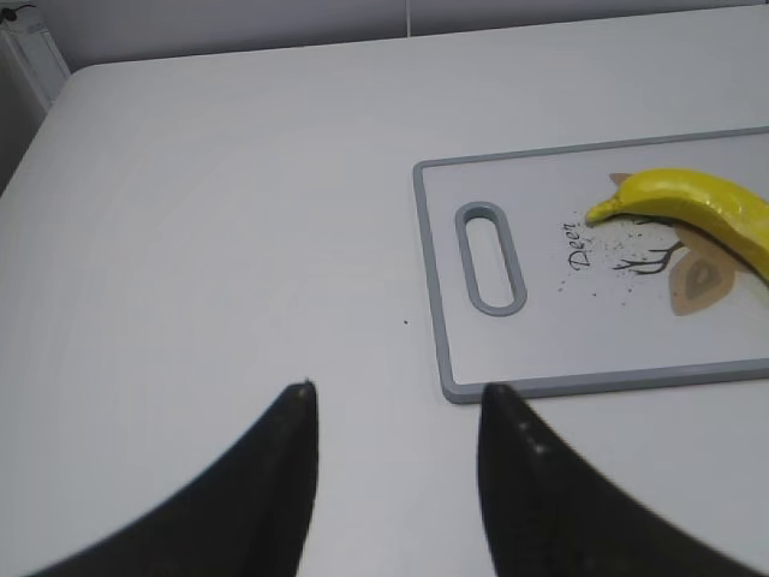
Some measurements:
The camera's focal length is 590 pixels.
the handle width estimate (inches): 1.5
the handle camera range (inches): 18.6
